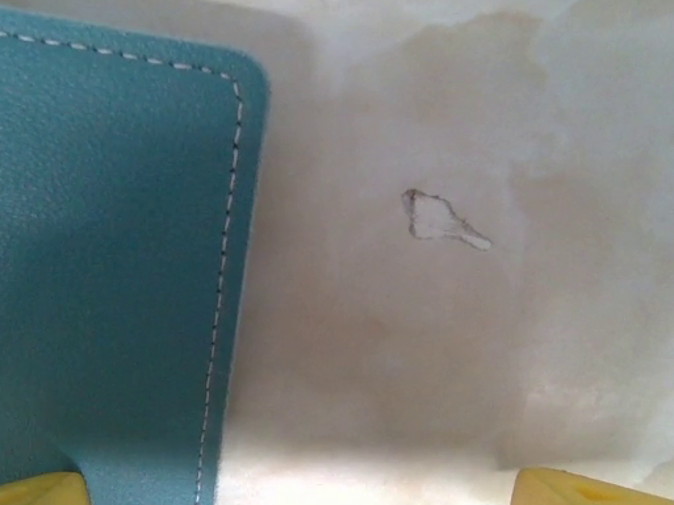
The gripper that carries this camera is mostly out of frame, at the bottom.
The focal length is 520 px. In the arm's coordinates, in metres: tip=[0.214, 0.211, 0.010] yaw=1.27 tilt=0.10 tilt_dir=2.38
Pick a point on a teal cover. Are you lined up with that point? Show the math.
Teal cover: pixel (46, 228)
Where the gripper would land: (297, 476)
Error right in the picture: about -0.037 m
Error up in the picture: about 0.049 m
Picture right, in the arm's axes = (cos(yaw), sin(yaw)) = (cos(1.27), sin(1.27)) = (0.296, 0.955)
Picture up, in the arm's axes = (-sin(yaw), cos(yaw)) = (-0.955, 0.296)
Move = error right * picture right + error up * picture up = -0.037 * (0.296, 0.955) + 0.049 * (-0.955, 0.296) = (-0.058, -0.021) m
Target = tip + move = (0.214, 0.211) + (-0.058, -0.021) = (0.156, 0.190) m
Length of the move = sqrt((-0.058)^2 + (-0.021)^2) = 0.062 m
Lined up (within 0.02 m)? 0.062 >= 0.02, so no
